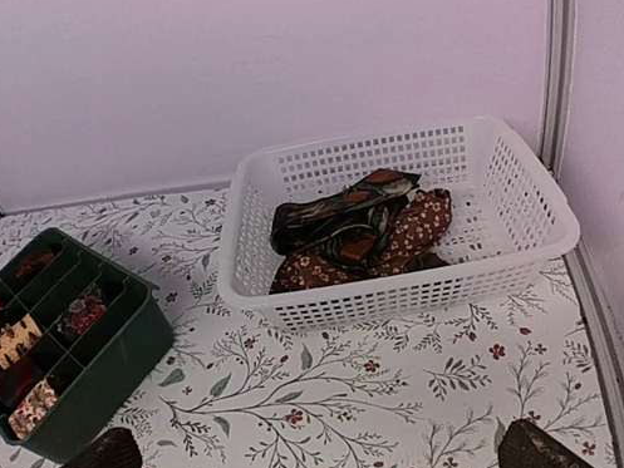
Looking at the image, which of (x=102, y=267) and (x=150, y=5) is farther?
(x=150, y=5)

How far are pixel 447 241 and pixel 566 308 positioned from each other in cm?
16.7

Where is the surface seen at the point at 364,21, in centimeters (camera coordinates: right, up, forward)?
(7.0, 28.1, 51.9)

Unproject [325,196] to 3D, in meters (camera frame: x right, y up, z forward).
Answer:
(0.019, 0.051, 0.580)

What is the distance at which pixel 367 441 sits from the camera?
1.157 feet

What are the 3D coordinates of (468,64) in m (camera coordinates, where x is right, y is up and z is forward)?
(0.218, 0.235, 0.536)

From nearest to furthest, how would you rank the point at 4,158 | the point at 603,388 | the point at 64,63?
1. the point at 603,388
2. the point at 64,63
3. the point at 4,158

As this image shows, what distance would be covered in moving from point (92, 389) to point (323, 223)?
12.70 inches

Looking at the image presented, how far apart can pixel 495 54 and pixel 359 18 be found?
19.3cm

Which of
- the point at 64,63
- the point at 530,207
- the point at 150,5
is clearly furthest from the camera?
the point at 64,63

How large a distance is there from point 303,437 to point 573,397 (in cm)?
25.7

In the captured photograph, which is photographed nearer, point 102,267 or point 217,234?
point 102,267

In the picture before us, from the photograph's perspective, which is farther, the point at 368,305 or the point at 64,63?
the point at 64,63

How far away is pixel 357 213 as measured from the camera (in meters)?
0.51

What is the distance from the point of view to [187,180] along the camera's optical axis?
0.74 metres

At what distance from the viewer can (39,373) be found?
0.39m

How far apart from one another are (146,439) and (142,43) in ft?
1.77

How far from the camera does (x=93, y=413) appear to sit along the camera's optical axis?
0.39 metres

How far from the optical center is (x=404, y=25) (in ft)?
1.69

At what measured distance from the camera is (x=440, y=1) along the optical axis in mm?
483

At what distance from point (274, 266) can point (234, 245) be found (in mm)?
89

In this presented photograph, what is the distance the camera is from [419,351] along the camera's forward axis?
0.41 metres

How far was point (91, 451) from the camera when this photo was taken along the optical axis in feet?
0.25
